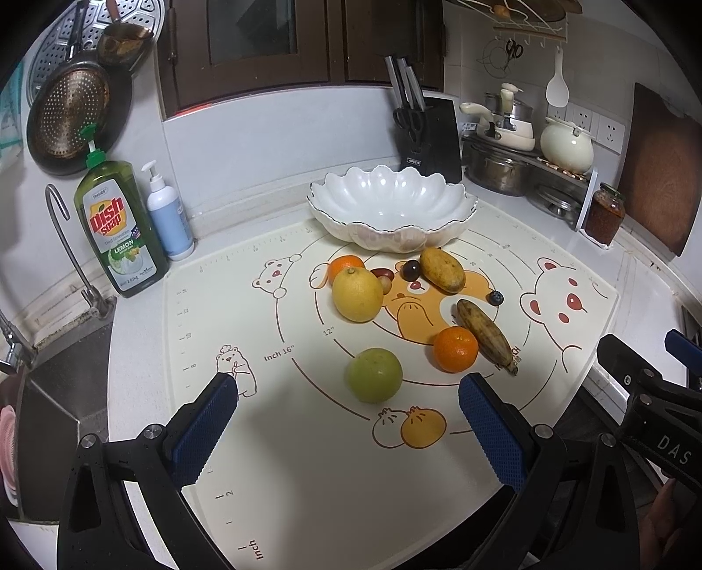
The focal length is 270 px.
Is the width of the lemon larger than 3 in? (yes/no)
no
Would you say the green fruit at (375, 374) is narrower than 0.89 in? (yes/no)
no
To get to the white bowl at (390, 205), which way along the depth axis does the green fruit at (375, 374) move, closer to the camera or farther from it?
farther
